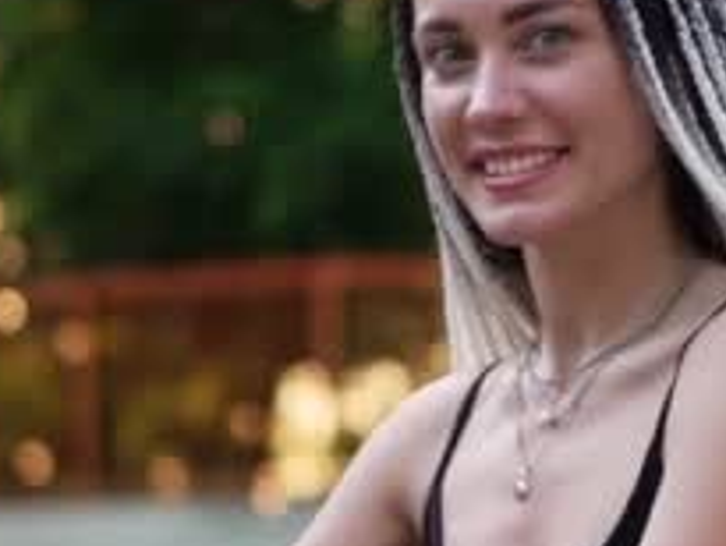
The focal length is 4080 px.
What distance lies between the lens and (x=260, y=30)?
29.4m

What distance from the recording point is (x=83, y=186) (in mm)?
29106

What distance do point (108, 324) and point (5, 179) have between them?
737cm

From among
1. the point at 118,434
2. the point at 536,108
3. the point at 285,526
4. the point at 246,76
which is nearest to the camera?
the point at 536,108

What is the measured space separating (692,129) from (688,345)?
0.46ft

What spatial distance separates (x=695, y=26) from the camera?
2569 millimetres

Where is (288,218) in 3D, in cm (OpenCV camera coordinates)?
(-51, -37, 2784)

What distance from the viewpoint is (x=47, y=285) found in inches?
897

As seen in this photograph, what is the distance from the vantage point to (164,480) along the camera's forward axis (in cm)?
2313

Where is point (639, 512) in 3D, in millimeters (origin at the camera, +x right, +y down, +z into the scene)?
(171, 148, 2522)

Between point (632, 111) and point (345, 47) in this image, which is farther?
point (345, 47)

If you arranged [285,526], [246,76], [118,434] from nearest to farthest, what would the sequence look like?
[285,526], [118,434], [246,76]

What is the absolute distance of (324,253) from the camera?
93.4 feet

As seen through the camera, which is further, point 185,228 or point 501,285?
point 185,228

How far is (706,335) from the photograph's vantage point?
8.34 feet

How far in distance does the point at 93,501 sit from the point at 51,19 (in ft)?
30.2

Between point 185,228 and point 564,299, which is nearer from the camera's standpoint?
point 564,299

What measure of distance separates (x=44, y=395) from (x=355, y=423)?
5.76ft

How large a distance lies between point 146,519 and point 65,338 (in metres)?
4.19

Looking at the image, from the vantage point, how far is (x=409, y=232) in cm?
2871

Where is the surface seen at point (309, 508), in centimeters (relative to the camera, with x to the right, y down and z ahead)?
(-24, 106, 1836)

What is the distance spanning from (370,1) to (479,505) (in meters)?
27.6

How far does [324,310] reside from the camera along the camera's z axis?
897 inches
